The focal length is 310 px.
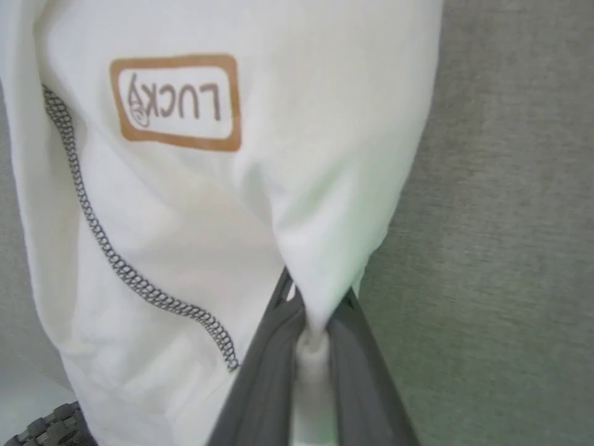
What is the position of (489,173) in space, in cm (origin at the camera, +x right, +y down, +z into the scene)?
(7.0, -1.8, 10.7)

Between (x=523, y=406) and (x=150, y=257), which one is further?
(x=150, y=257)

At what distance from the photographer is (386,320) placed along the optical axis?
0.378 ft

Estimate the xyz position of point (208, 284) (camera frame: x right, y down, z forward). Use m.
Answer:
(-0.037, 0.026, 0.131)

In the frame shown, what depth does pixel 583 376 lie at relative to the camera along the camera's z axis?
0.09 m

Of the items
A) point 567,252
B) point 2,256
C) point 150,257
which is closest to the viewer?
point 567,252

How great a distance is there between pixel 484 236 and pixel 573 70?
2.79 inches

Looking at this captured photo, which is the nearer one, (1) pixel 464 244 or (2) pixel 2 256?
(1) pixel 464 244

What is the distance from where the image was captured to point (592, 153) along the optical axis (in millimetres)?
97

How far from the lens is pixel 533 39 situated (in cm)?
11.0

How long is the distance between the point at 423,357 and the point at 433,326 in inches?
0.48

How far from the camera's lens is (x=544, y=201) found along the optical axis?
0.10 m

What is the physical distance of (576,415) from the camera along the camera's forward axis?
0.09 meters

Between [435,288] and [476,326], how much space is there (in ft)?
0.06

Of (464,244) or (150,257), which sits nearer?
(464,244)

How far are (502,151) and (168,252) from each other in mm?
137

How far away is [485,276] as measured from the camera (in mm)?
104

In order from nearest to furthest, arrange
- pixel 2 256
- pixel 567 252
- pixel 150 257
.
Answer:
pixel 567 252 < pixel 150 257 < pixel 2 256

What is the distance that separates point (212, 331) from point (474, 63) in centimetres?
15.4

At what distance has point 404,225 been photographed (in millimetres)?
116

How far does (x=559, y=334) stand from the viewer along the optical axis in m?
0.09

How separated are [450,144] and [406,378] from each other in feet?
0.29

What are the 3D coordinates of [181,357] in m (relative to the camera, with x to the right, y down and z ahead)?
(-0.053, 0.062, 0.142)
